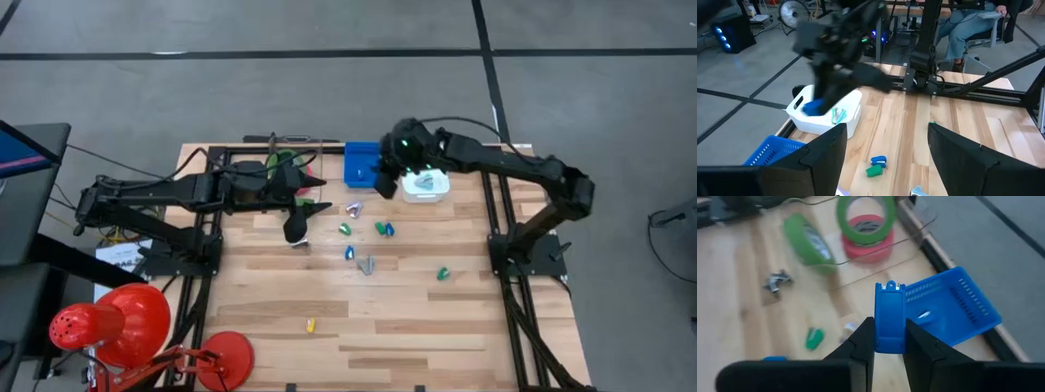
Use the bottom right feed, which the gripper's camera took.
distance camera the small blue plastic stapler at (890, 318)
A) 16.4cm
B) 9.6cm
B
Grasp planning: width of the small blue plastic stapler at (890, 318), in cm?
1.7cm
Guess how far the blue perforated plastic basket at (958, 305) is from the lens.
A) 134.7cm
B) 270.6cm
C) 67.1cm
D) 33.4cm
D
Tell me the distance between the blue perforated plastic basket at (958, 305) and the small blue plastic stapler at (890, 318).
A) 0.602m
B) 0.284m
B
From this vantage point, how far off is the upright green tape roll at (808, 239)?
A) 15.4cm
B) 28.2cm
B
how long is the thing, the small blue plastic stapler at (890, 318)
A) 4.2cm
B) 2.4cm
A
